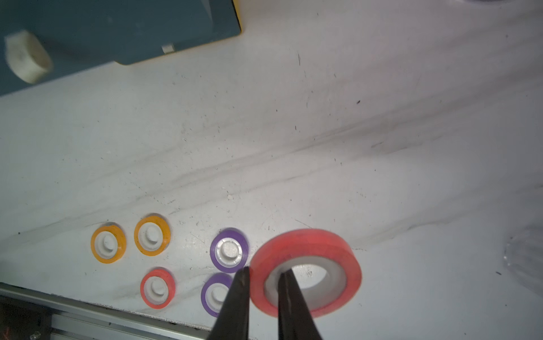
How much distance separates the camera from the spot at (x=109, y=84), in centimeters?
28.9 centimetres
Checking: how far is the spot at (x=144, y=146) from the spot at (x=181, y=201), in centimeters?
9.4 centimetres
What is the distance between the camera and the spot at (x=40, y=325), in centimeters?
29.5 centimetres
Depth reading at the spot at (x=298, y=141), in centimeters?
25.9 centimetres
what is distance of the spot at (x=144, y=146) to the camera
(Unit: centimeters)
28.3 centimetres
Report the point-to-point distance between the spot at (x=47, y=298) and the spot at (x=230, y=270). (Unit: centimeters)
30.7 centimetres
